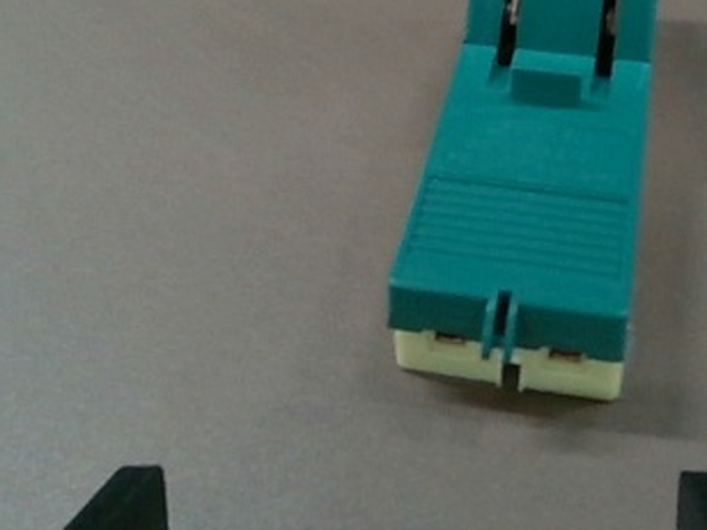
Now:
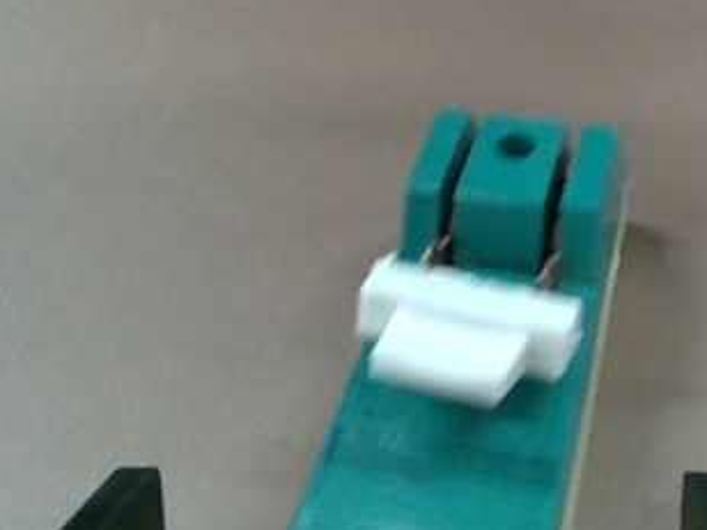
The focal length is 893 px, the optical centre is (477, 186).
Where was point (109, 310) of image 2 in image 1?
[164, 115]
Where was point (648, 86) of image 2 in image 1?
out of view
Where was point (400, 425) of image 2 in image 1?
[484, 174]
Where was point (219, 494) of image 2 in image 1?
[297, 262]
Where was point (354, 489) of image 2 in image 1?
[450, 224]
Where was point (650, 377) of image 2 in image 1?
[688, 161]
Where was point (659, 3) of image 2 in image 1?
out of view
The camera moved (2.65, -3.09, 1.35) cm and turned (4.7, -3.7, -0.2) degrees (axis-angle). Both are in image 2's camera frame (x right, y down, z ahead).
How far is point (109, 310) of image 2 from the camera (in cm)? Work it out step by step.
In image 1: (164, 115)
Lens distortion: small
With the camera's turn undone = (164, 115) rotated by (-4.7, 3.7, 0.2) degrees = (228, 188)
Disparity in y = 188 − 310 = -122 px
Pixels from centre = 188 − 186 = 2 px
Depth = (focal length × move down − pixels from centre × move ahead) / disparity = (893 × (-3.09) − 2 × 1.35) / (-122) = (-2759.37 − 2.7) / (-122) = -2762.07 / (-122) = 22.6 cm
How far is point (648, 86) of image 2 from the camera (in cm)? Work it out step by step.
In image 1: out of view, so can't triangulate
Depth ≈ 28.3 cm
